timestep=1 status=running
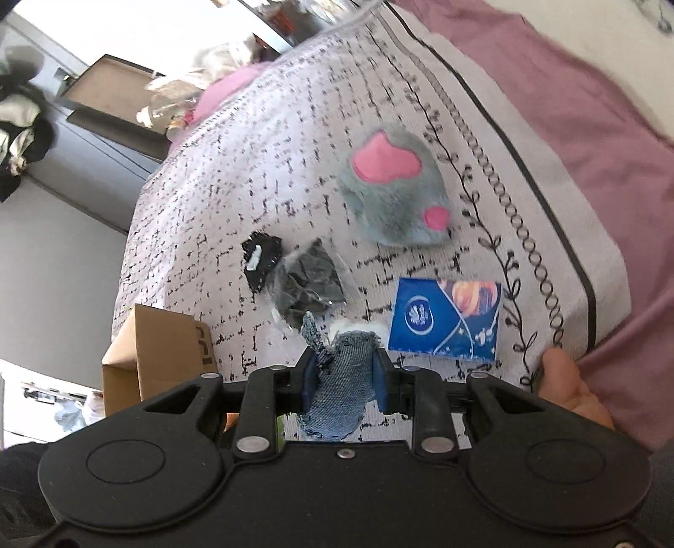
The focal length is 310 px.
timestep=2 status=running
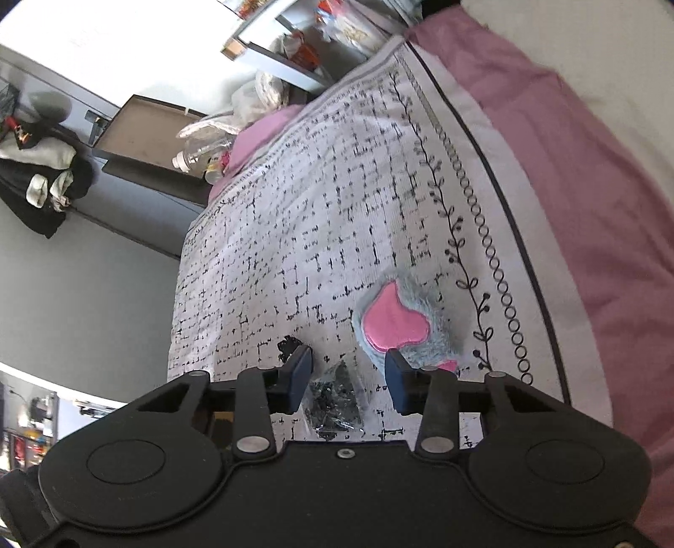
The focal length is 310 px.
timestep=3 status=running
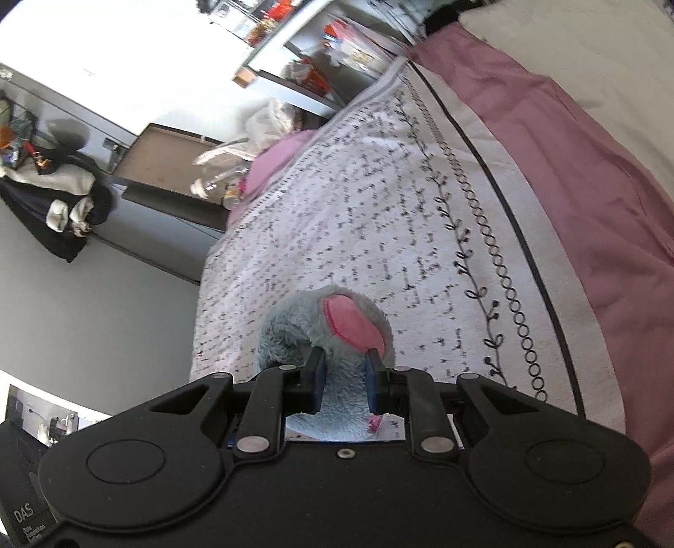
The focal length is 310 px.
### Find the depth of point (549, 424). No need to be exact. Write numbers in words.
five centimetres

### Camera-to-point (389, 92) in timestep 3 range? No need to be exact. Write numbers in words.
forty-seven centimetres

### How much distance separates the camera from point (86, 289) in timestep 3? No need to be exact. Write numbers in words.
one hundred twenty-one centimetres

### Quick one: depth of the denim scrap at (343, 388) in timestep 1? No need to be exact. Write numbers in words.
thirteen centimetres

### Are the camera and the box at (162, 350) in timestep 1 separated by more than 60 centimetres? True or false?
false

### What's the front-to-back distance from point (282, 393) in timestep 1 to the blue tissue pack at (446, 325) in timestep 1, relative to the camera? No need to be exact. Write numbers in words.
nine centimetres

